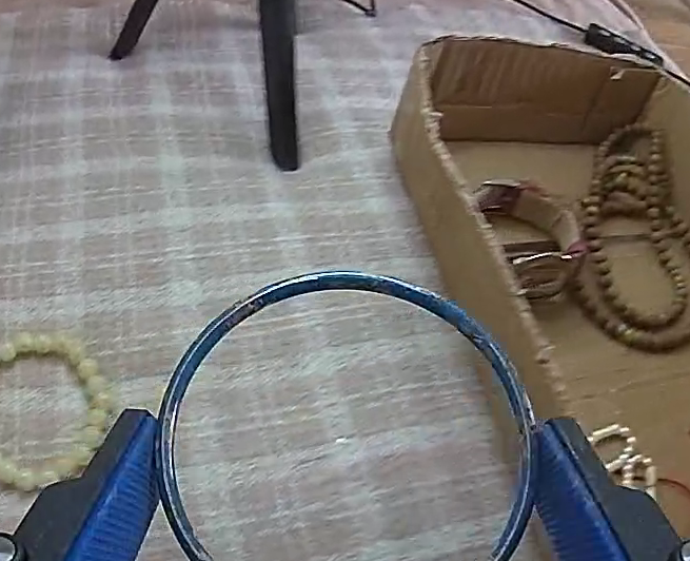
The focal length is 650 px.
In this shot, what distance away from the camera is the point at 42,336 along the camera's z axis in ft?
0.746

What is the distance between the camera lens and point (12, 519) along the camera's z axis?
0.186 metres

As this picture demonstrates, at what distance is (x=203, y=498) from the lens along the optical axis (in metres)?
0.207

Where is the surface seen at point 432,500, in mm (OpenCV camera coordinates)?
(31, 78, 220)

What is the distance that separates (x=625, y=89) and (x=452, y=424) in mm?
229

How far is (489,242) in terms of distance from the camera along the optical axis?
0.217m

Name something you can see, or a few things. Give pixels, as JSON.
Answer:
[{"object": "blue bangle", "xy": [341, 301]}]

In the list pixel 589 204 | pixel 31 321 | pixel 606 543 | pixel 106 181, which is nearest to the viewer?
pixel 606 543

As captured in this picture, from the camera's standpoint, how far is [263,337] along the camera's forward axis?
25.2cm

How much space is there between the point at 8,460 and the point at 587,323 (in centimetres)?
24.5

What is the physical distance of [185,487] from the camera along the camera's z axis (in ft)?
0.682

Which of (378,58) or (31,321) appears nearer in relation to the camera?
(31,321)

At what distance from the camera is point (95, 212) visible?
0.276 metres

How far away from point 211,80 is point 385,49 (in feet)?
0.397

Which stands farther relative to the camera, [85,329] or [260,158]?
[260,158]

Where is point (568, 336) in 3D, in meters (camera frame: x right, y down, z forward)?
(0.099, 0.025, 0.275)

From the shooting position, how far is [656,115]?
34.5 cm
